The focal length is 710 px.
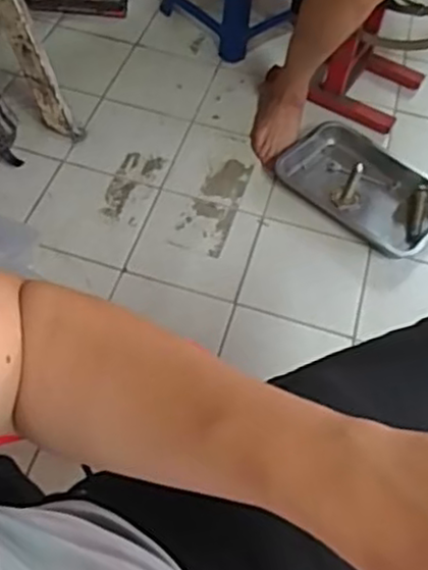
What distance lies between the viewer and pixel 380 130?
1.412m

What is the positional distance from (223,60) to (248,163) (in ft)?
0.994

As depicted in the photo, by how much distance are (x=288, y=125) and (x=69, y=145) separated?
0.421 metres

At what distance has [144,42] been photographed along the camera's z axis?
4.923 feet

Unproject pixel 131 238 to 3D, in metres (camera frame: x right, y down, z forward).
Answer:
(-0.143, -0.084, 1.222)

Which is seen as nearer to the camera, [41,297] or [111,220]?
[41,297]

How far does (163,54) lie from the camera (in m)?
1.499

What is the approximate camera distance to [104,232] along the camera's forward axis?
1225 millimetres

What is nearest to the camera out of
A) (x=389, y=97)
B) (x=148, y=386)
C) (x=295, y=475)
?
(x=295, y=475)

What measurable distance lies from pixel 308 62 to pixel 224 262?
393 millimetres

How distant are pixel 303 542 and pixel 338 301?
0.768 m

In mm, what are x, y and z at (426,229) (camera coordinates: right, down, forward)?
(378, -102, 1266)

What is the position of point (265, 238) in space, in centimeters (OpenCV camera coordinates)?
(9.1, -8.7, 125.4)

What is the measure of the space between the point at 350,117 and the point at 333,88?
7.5 centimetres

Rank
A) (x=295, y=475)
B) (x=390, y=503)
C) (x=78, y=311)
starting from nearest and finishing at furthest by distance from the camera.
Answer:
(x=390, y=503), (x=295, y=475), (x=78, y=311)

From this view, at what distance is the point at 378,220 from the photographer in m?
1.283

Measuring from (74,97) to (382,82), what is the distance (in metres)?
0.661

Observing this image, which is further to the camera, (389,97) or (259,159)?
(389,97)

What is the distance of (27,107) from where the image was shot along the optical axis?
132.5 cm

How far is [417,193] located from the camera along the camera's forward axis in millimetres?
1313

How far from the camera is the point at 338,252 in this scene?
1.248 metres

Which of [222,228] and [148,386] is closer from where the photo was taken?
[148,386]

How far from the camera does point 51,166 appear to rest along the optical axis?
1.272 m
